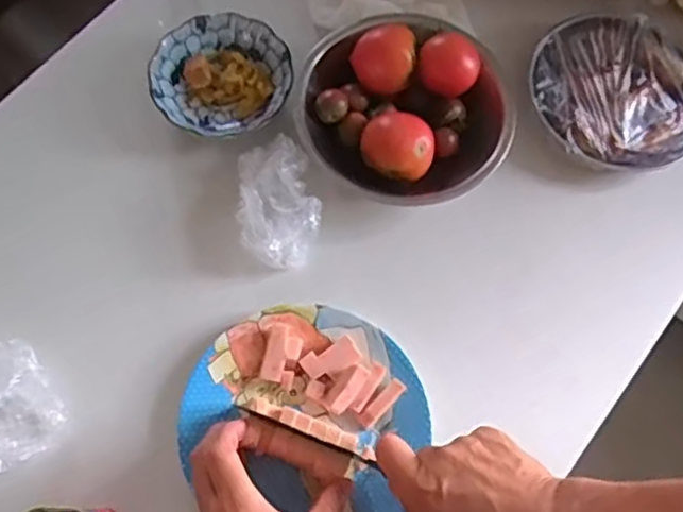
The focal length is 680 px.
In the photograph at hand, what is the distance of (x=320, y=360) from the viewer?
534 millimetres

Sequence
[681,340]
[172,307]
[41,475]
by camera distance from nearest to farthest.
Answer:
[41,475] < [172,307] < [681,340]

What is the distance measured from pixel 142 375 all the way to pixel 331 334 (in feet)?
0.518

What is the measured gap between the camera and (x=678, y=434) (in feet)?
4.364

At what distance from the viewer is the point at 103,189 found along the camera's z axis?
59.5 cm

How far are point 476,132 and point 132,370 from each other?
360 mm

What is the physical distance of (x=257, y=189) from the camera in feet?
1.862

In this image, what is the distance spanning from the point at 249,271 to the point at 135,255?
4.10 inches

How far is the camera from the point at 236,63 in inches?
24.58

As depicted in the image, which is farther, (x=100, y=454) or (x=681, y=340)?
(x=681, y=340)

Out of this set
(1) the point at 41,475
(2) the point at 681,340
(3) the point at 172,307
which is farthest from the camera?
(2) the point at 681,340

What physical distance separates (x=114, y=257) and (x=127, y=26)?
224 mm

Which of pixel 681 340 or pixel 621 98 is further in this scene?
pixel 681 340

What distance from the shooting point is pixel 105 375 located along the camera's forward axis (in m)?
0.540

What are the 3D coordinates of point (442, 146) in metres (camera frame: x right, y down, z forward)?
(0.089, -0.097, 0.606)

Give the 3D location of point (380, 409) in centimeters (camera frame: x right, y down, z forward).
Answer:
(3.0, 12.0, 53.3)

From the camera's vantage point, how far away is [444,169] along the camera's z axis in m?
0.611

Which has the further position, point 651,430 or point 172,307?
point 651,430

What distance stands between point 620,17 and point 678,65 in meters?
0.069

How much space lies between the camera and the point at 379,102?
24.43 inches

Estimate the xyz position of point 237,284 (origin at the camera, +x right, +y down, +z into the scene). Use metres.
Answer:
(-0.089, 0.024, 0.572)

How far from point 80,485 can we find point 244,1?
482 mm

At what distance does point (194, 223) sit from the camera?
595mm
